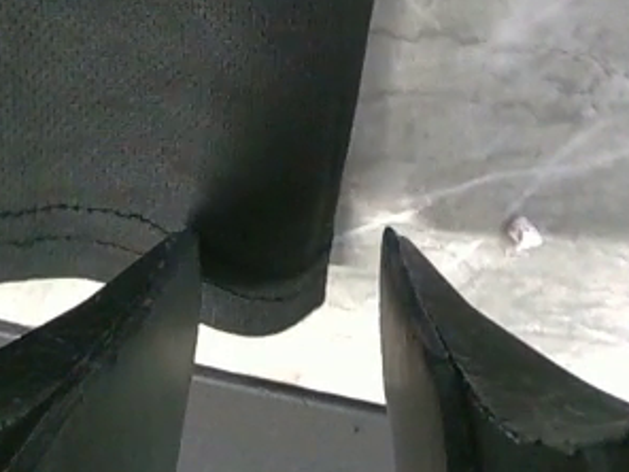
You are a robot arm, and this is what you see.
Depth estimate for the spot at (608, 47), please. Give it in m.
0.120 m
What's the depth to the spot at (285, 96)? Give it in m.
0.132 m
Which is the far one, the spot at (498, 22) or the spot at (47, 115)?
the spot at (47, 115)
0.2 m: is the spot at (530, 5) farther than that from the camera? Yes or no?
no
